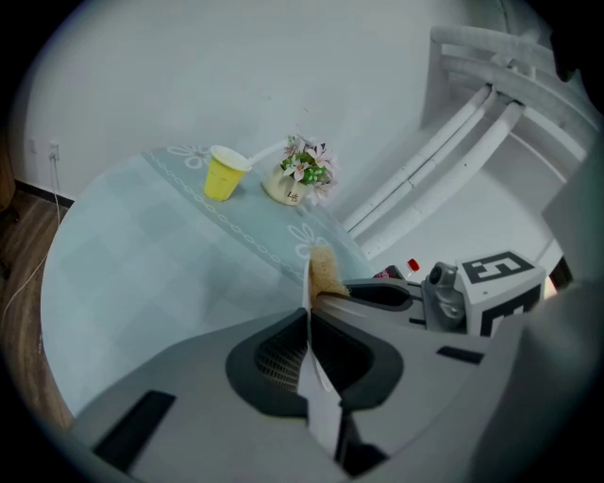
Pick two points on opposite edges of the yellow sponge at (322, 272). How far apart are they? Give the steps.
Actual size ≈ 4.8 cm
Opposite edges: (314, 245), (328, 291)
Apparent size = sqrt((328 - 314)^2 + (291 - 245)^2) = 48 px
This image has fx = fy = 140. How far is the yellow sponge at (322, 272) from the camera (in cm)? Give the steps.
Depth = focal length * actual size / apparent size = 140 * 4.8 / 48 = 14.0 cm
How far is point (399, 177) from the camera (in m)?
0.565
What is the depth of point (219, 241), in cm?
18.0
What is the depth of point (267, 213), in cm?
30.7
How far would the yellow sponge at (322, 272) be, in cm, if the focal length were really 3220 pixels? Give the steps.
Depth = focal length * actual size / apparent size = 3220 * 4.8 / 48 = 322.0 cm
